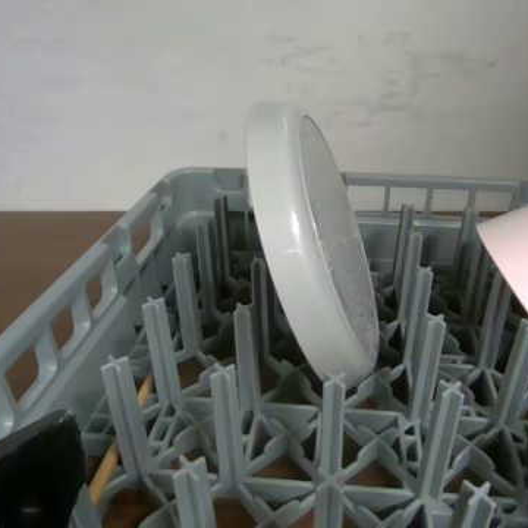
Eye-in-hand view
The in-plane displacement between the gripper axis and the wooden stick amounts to 108 mm to the left and 136 mm down.
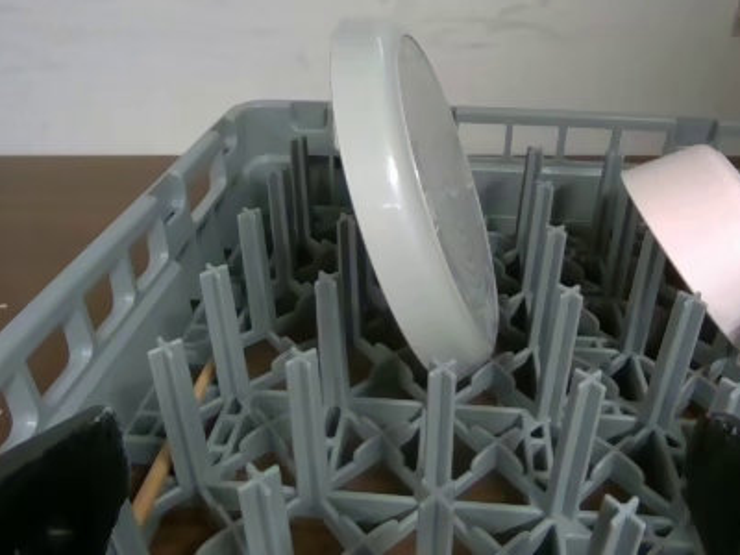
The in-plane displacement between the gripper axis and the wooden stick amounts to 109 mm to the left and 137 mm down.
